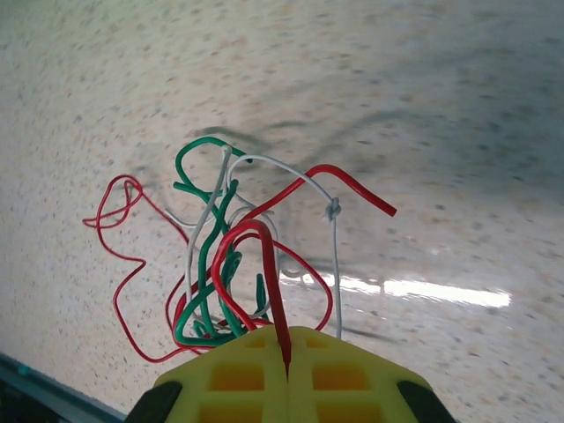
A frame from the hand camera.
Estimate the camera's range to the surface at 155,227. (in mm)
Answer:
217 mm
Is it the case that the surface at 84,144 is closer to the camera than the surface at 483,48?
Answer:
no
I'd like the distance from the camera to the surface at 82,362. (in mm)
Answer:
325 mm
